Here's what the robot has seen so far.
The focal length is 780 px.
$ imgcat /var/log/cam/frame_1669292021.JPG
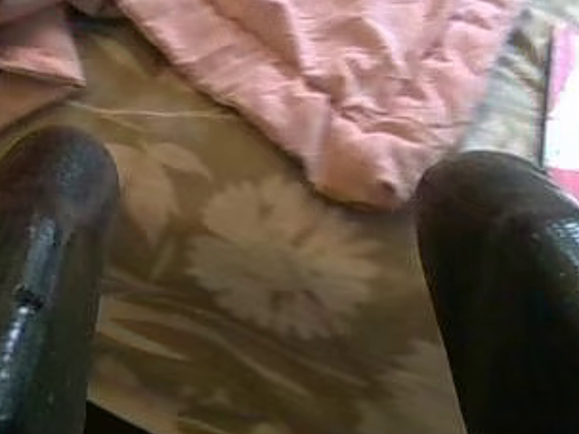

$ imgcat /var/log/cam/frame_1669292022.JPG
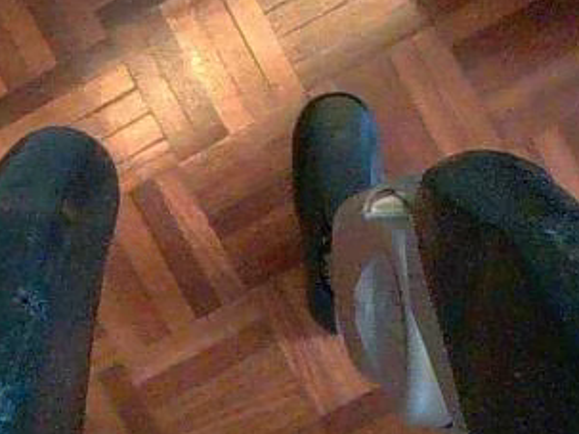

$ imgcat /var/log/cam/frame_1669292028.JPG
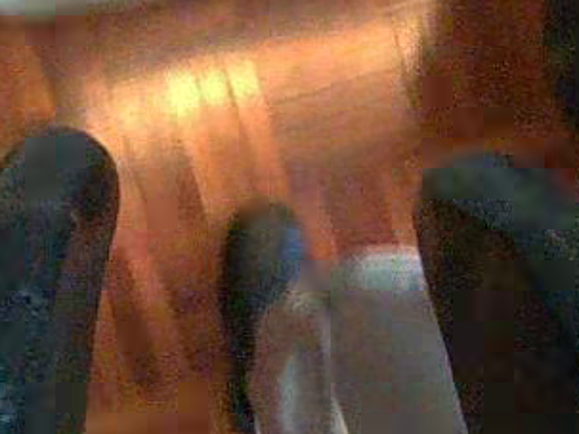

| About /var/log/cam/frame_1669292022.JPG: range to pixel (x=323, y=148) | 0.620 m |
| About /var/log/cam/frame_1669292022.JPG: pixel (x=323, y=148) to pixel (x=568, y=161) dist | 0.216 m |
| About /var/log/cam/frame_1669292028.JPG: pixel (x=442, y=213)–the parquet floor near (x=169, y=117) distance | 0.553 m |
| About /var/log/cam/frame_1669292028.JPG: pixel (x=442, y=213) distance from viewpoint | 0.096 m |
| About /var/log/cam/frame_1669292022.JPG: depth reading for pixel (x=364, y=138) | 0.627 m |
